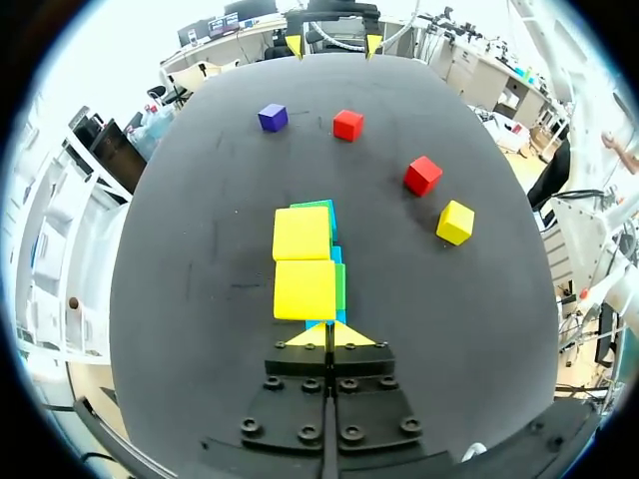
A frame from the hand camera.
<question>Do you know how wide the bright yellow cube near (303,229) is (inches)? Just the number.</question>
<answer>1.2</answer>
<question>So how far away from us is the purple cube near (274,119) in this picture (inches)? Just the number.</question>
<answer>10.0</answer>
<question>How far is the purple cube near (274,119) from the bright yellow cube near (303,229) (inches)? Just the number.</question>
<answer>8.9</answer>
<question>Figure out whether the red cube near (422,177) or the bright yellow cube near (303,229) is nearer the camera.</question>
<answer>bright yellow cube</answer>
